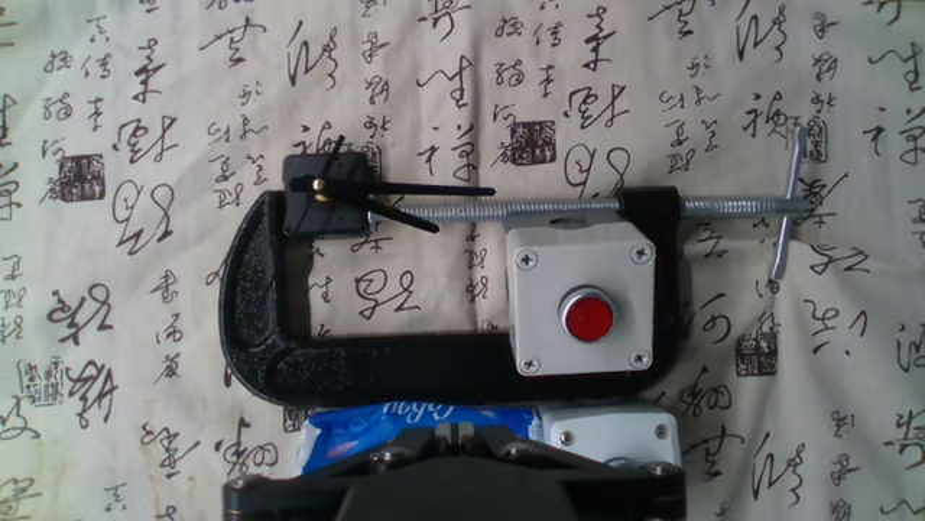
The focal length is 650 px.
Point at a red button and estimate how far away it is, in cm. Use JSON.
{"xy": [588, 313], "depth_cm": 31.4}
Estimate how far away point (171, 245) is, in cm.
41.1
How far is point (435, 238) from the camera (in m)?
0.41
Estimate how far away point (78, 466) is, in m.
0.40
